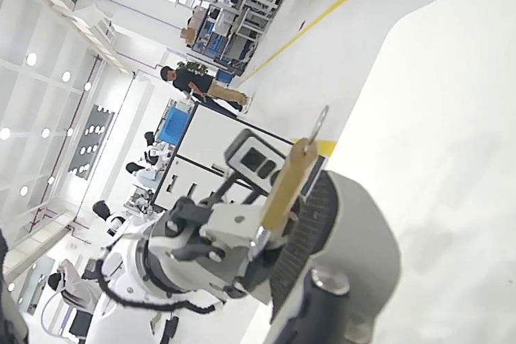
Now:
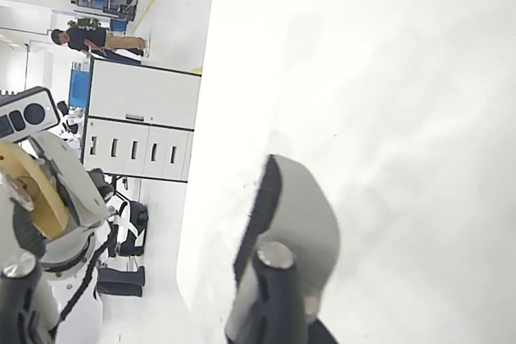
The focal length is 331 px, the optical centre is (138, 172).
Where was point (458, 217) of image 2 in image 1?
out of view
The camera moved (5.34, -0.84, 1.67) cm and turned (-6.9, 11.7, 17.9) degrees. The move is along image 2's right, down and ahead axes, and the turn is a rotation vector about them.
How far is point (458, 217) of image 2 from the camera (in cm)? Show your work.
Match in image 1: out of view, so can't triangulate
Estimated depth ≈ 15.6 cm
